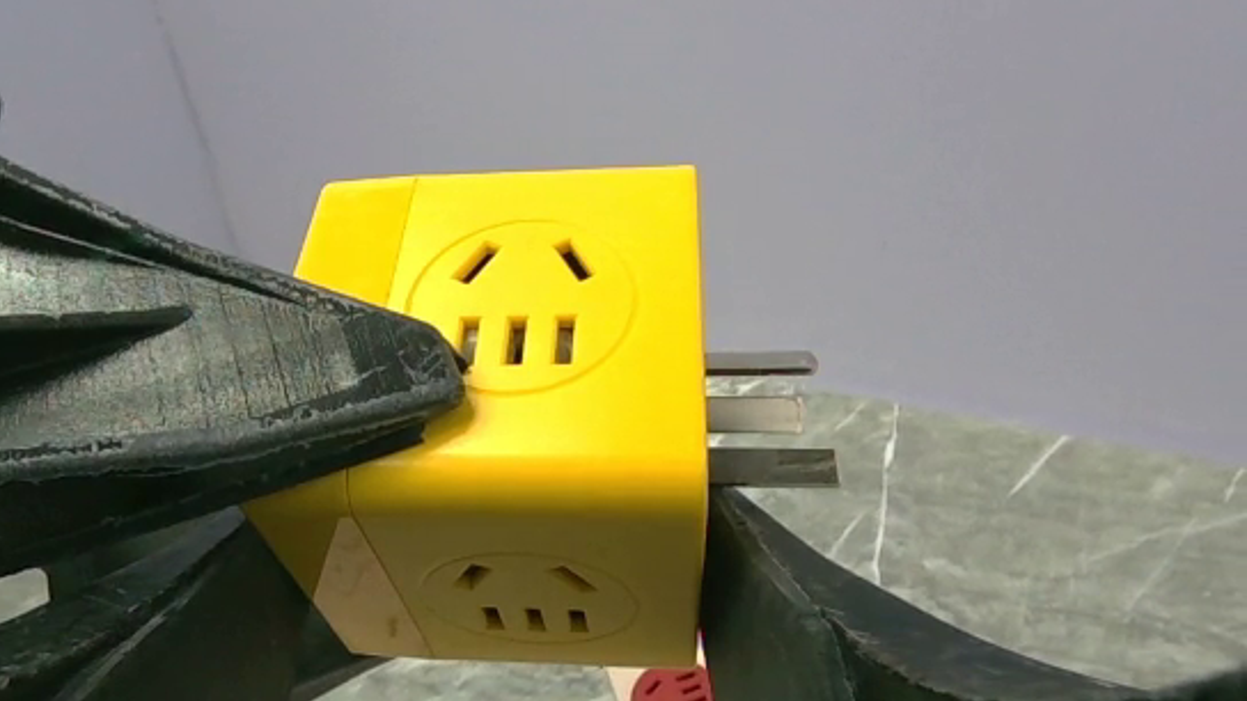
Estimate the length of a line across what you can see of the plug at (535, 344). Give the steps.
Physical span ~ 7.4 cm
Opposite edges: (535, 172), (535, 658)
Span in pixels = 658 - 172 = 486 px
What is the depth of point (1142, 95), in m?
0.410
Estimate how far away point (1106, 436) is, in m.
0.499
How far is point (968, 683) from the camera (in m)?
0.068
